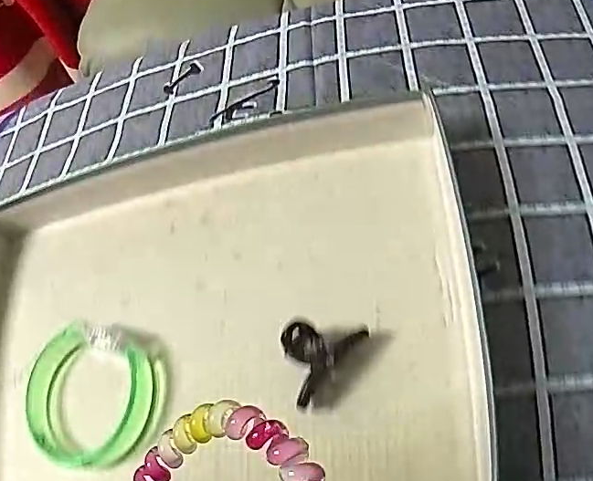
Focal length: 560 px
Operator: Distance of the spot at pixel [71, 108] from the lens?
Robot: From the viewpoint of this photo, the spot at pixel [71, 108] is 40.6 cm away.
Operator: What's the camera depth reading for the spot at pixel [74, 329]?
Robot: From the lens, the spot at pixel [74, 329] is about 29.4 cm away.
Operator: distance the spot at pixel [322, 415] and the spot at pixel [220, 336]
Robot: A string stretched from the spot at pixel [322, 415] to the spot at pixel [220, 336] would measure 6.5 cm.
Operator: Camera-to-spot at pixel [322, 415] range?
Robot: The spot at pixel [322, 415] sits 22.8 cm from the camera.
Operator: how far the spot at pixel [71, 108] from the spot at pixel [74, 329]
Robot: The Euclidean distance from the spot at pixel [71, 108] to the spot at pixel [74, 329] measures 19.7 cm.
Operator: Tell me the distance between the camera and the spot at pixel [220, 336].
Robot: The distance from the camera to the spot at pixel [220, 336] comes out to 26.2 cm.
